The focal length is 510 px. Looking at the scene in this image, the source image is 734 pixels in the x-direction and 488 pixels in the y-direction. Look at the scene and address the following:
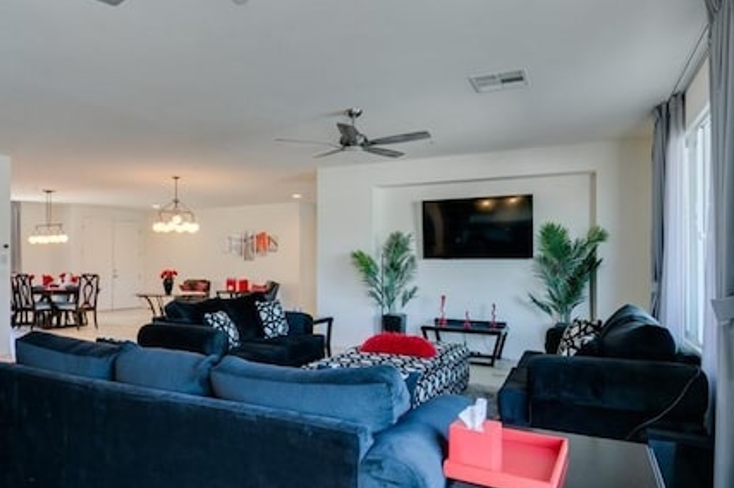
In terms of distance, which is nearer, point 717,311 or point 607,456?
point 607,456

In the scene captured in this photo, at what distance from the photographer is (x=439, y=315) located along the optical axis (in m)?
7.28

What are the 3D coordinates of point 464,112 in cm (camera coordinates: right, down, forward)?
(93, -126, 507)

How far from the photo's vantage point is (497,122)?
5.47 metres

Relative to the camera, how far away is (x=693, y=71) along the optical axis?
4177 mm

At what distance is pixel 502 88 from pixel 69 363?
3.80 meters

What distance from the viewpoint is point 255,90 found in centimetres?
424

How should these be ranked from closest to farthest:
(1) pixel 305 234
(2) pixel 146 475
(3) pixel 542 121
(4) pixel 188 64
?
(2) pixel 146 475
(4) pixel 188 64
(3) pixel 542 121
(1) pixel 305 234

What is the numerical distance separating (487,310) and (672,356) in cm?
398

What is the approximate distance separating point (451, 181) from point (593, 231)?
1888 mm

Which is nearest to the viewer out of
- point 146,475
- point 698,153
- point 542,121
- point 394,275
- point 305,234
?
point 146,475

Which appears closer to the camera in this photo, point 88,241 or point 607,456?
point 607,456

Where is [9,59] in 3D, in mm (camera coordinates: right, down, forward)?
(-2552, -1315, 3482)

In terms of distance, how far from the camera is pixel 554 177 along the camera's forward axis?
22.2 ft

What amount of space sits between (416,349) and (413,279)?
2993 millimetres

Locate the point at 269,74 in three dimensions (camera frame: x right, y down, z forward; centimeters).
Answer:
(-77, -130, 392)

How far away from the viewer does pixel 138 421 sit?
185 centimetres

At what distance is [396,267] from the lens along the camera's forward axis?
723 centimetres

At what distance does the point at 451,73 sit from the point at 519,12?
94 centimetres

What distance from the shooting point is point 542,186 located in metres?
6.83

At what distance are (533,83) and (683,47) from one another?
1.00 meters

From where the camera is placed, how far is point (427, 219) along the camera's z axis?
7224 millimetres

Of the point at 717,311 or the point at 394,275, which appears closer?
the point at 717,311
